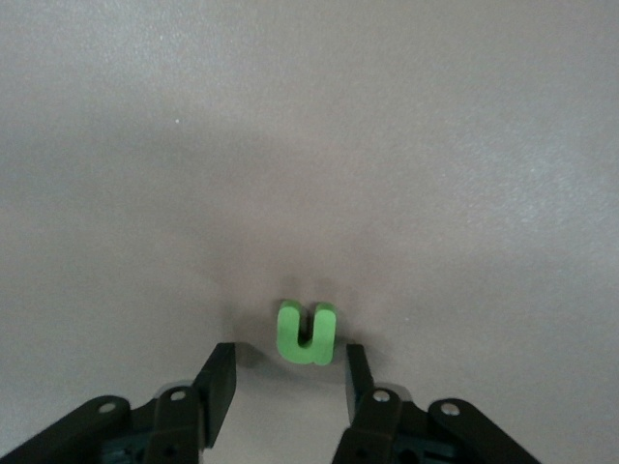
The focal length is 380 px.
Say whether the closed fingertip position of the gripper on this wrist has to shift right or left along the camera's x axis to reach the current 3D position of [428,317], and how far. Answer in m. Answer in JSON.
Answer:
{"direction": "right", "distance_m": 0.058}

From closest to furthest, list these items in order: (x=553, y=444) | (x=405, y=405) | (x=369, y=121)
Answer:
1. (x=405, y=405)
2. (x=369, y=121)
3. (x=553, y=444)

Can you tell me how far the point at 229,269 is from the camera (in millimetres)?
153

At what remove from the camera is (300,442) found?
0.166m

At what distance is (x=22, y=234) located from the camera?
154 millimetres

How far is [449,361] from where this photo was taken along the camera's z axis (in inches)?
6.13

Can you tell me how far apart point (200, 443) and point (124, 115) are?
12.0 centimetres

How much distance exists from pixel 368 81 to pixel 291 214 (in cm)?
5.7

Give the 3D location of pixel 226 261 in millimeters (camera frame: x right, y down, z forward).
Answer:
(-35, 10, 152)

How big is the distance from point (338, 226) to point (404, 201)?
2.7 centimetres

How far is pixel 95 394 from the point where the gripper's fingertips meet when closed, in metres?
0.087

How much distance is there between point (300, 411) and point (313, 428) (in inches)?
0.41

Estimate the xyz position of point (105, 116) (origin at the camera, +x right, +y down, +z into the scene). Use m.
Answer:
(-0.080, -0.046, 0.144)

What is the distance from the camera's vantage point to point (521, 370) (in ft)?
0.508

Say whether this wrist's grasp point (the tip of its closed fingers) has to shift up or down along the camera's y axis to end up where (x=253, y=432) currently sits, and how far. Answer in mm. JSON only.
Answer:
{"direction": "down", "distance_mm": 25}

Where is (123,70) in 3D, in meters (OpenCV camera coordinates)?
(-0.072, -0.063, 0.141)

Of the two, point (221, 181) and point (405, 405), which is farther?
point (221, 181)

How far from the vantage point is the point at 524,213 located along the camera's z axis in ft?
0.470

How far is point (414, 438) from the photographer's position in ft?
0.342

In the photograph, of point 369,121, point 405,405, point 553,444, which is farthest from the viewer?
point 553,444

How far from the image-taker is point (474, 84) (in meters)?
0.136

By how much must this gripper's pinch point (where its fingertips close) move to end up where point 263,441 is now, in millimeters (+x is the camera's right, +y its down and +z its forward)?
(-12, 29, 2)

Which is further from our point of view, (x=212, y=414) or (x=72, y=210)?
(x=72, y=210)

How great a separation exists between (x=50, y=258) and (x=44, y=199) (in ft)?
0.081

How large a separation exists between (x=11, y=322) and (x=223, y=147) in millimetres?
122

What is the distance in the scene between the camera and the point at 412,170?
0.143m

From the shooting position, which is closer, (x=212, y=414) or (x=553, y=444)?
(x=212, y=414)
